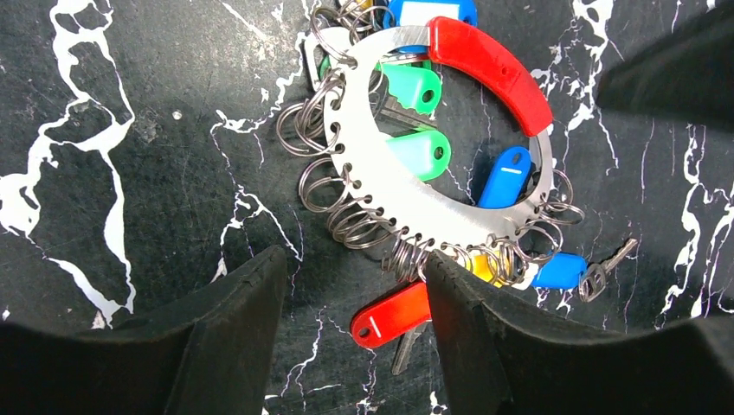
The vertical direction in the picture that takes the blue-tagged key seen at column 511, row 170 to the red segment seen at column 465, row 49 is up.
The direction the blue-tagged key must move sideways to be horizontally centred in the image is left.
